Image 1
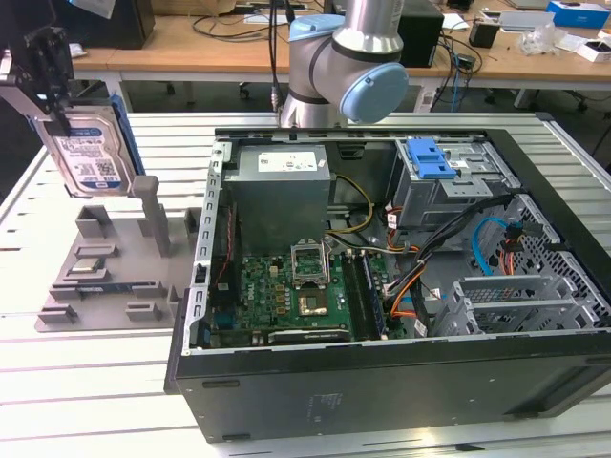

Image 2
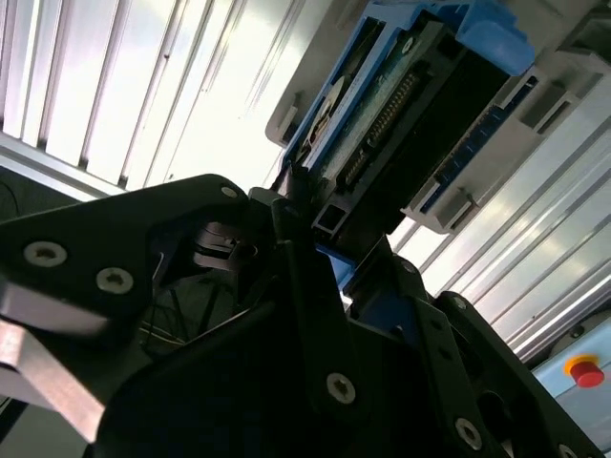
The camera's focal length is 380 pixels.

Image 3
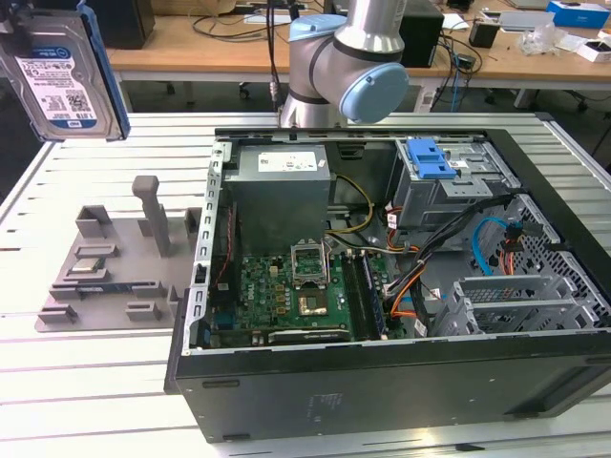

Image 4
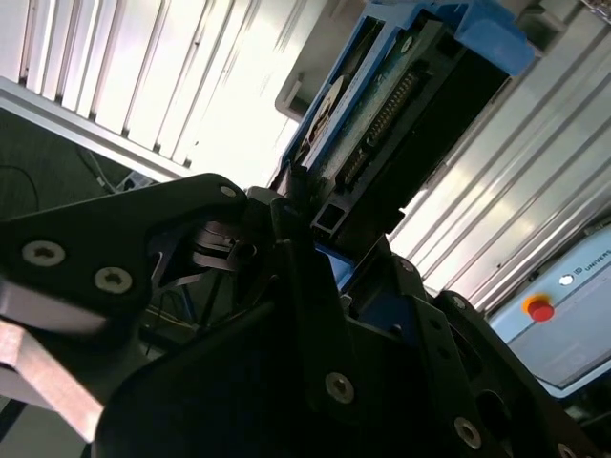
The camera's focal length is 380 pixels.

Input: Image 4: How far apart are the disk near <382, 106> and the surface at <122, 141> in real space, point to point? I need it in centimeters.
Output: 42.7
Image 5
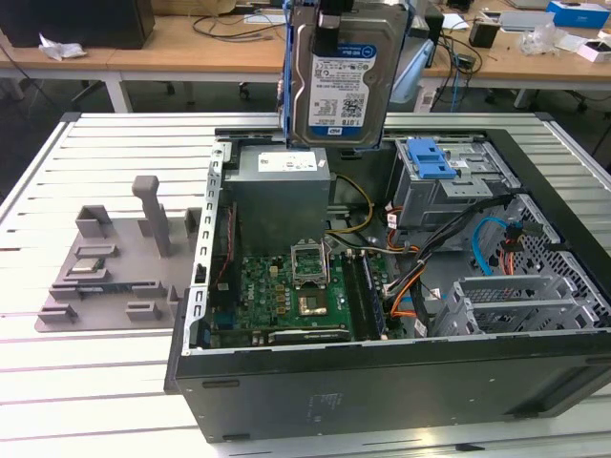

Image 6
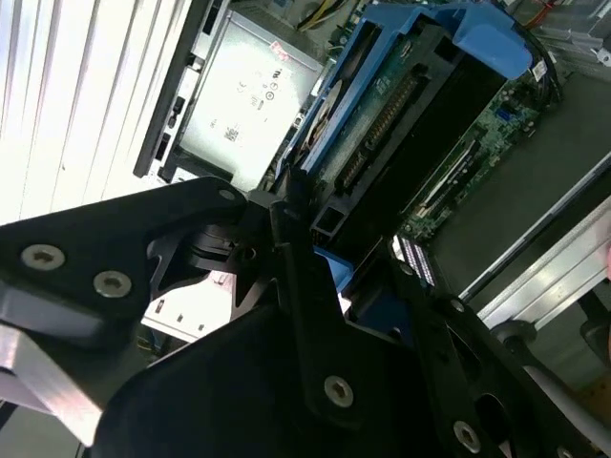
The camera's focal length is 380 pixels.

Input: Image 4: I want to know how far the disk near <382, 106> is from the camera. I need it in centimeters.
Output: 11.3
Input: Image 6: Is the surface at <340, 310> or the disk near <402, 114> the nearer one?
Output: surface at <340, 310>
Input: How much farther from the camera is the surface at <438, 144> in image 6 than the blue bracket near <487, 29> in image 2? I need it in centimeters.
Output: 2.3
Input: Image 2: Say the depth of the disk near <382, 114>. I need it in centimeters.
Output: 11.2
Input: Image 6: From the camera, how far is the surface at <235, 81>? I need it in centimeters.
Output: 29.6
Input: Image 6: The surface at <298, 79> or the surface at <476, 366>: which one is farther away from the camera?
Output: surface at <298, 79>
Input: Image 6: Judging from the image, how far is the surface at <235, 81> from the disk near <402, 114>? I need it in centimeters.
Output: 21.8
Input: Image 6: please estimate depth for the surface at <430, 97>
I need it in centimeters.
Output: 10.7
